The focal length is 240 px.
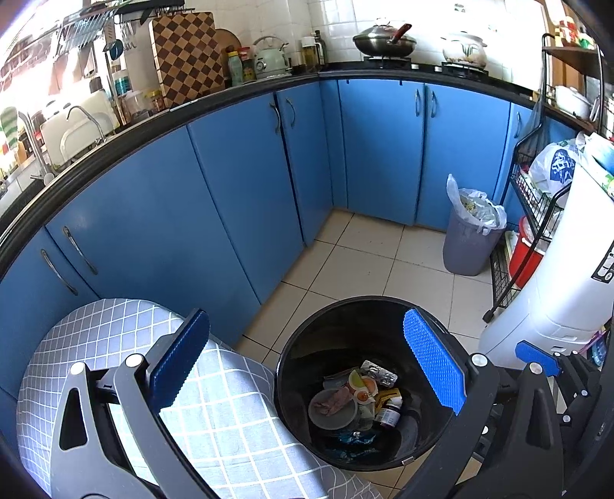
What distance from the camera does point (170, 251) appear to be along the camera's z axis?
480 millimetres

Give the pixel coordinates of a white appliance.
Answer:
[568, 275]

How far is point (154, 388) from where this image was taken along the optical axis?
0.054m

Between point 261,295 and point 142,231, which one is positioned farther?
point 261,295

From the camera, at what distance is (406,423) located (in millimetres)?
317

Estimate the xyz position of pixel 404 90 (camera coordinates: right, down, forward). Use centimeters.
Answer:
(38.1, -61.0, 71.5)

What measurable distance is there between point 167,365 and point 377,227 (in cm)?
122.9

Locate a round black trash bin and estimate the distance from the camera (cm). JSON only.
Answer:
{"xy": [307, 337], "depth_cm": 28.5}

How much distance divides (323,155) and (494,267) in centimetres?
91.6

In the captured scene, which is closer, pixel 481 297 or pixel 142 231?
pixel 142 231

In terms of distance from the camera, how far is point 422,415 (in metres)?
0.309

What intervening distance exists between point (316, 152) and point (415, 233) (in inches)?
25.18

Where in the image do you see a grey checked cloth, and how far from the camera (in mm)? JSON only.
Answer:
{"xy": [114, 345], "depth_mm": 197}

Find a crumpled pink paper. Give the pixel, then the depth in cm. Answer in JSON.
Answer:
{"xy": [332, 399], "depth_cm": 35.3}

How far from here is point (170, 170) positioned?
1.410 ft

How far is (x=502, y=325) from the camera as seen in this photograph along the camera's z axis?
52.9 centimetres

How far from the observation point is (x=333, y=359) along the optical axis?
38.4 cm

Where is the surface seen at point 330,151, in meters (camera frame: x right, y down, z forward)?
(0.116, -0.466, 1.083)

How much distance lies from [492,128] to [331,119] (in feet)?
2.340

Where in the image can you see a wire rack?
(537,199)

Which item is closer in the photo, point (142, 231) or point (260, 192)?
point (142, 231)

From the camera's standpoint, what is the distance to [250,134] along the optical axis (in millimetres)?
617

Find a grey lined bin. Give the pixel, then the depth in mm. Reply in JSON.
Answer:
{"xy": [469, 237], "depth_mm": 756}
